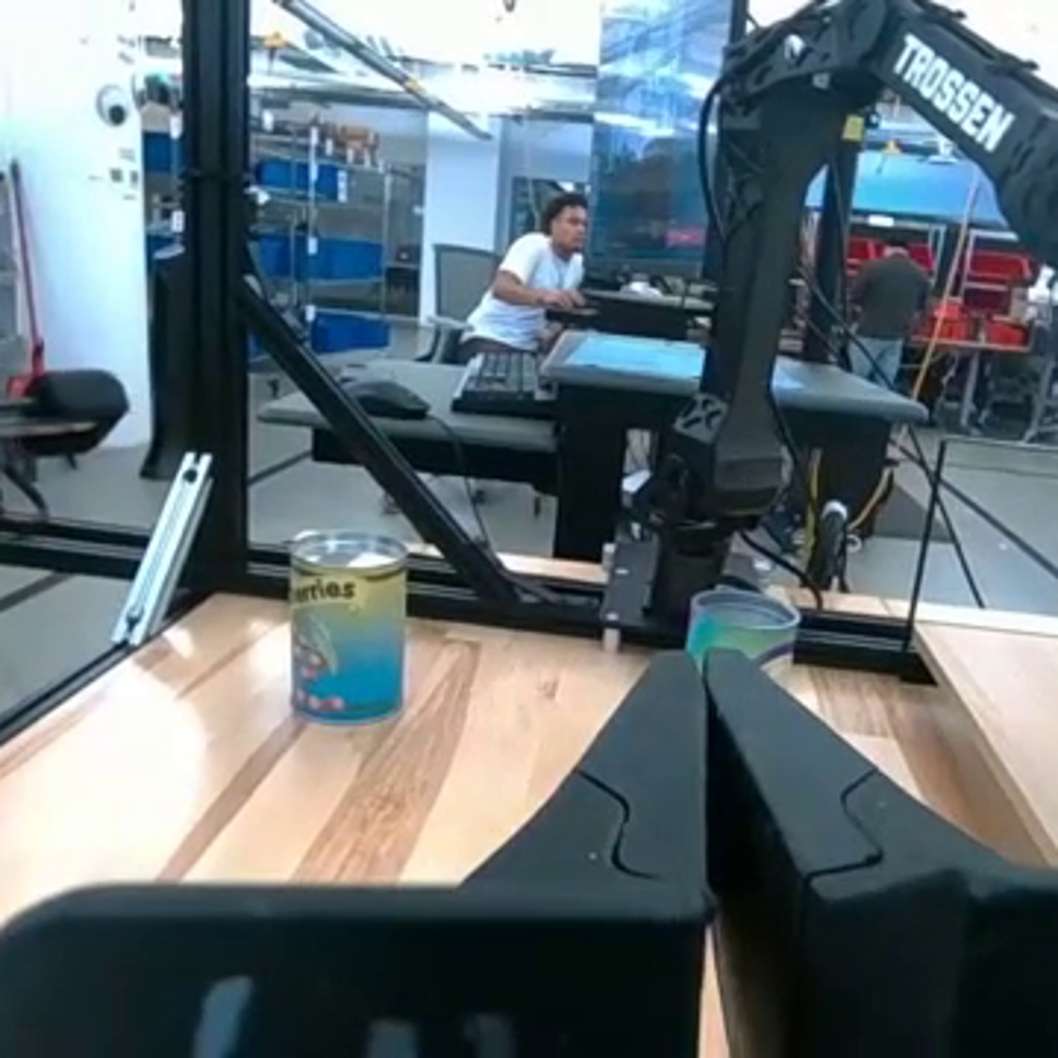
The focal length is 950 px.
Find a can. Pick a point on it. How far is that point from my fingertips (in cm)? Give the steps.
Where the fingertips would meet: pixel (691, 694), depth ≈ 10.9 cm
Can: pixel (351, 562), depth ≈ 54.7 cm
Forward = object depth - fingertip depth = 54.7 - 10.9 = 43.8 cm
Right of the fingertips ≈ -15.4 cm
Down from the fingertips ≈ -0.2 cm
Straight-line distance = √(forward² + right² + down²) = √(43.8² + (-15.4)² + (-0.2)²) = 46.4 cm
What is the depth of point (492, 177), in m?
4.572
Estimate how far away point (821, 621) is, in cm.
75.8
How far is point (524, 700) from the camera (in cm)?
61.8
